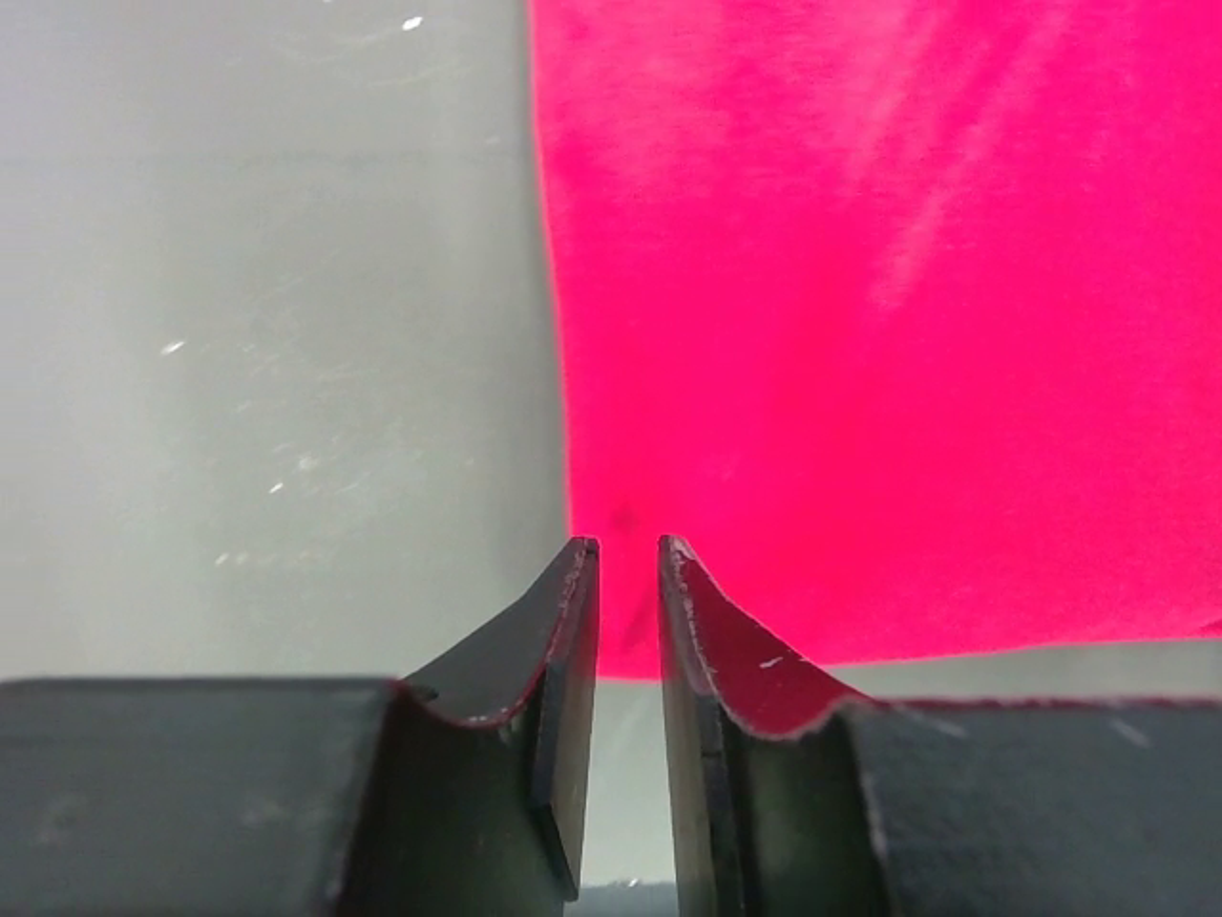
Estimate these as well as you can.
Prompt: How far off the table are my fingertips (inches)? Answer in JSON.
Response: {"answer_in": 1.3}

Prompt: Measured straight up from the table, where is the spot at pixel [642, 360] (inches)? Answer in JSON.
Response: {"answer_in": 0.6}

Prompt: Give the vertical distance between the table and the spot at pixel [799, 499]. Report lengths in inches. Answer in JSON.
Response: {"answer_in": 0.6}

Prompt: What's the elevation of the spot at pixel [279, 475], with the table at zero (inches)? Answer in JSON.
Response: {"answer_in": 0.0}

